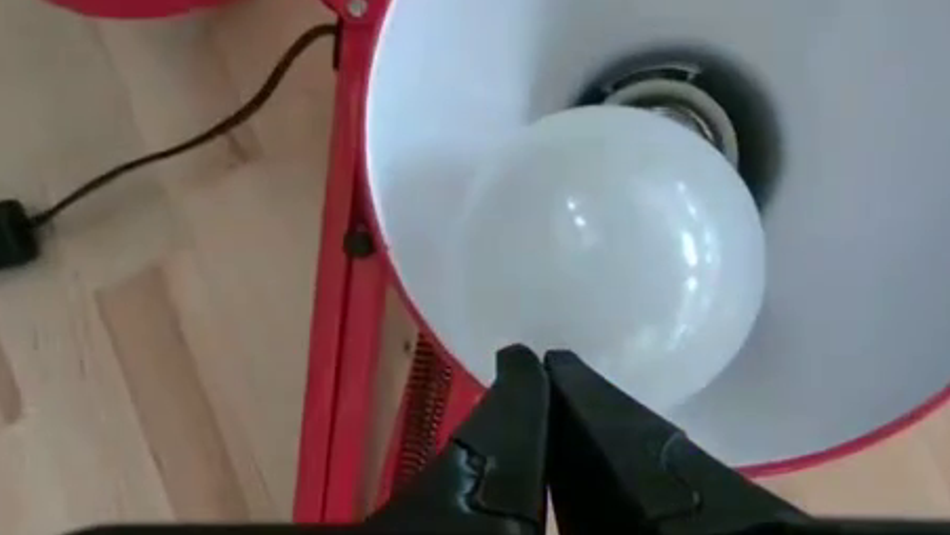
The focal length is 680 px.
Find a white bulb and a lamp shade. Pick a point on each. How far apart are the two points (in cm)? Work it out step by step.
White bulb: at (607, 232), depth ~ 13.7 cm
Lamp shade: at (841, 20), depth ~ 14.8 cm
Offset in the image plane ~ 7.1 cm
Depth offset = 14.8 - 13.7 = 1.1 cm
Total distance = sqrt(offset in the image plane**2 + depth offset**2) = sqrt(7.1**2 + 1.1**2) = 7.2 cm
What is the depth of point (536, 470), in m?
0.07
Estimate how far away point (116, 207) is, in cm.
27.1
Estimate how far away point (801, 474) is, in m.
0.24
